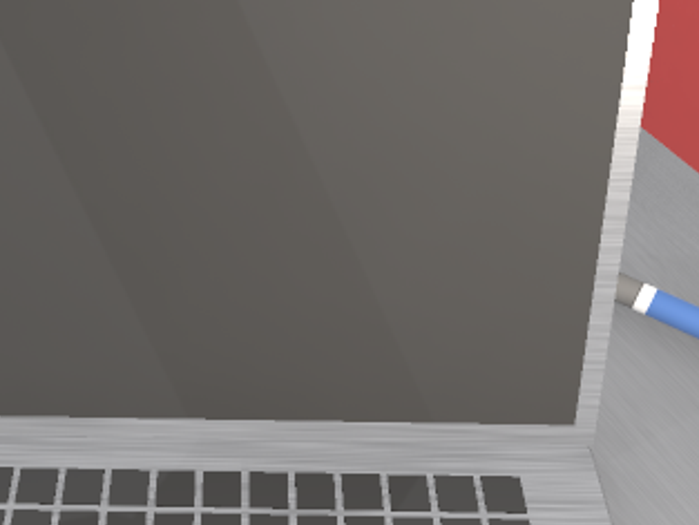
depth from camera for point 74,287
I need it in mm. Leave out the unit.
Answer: 384
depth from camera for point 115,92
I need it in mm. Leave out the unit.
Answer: 356
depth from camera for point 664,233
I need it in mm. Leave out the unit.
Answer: 544
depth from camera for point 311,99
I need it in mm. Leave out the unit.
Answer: 365
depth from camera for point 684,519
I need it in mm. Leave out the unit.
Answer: 429
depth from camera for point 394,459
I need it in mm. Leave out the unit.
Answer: 420
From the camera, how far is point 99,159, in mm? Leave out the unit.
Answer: 365
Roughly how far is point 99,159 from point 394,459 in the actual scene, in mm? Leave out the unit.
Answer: 175
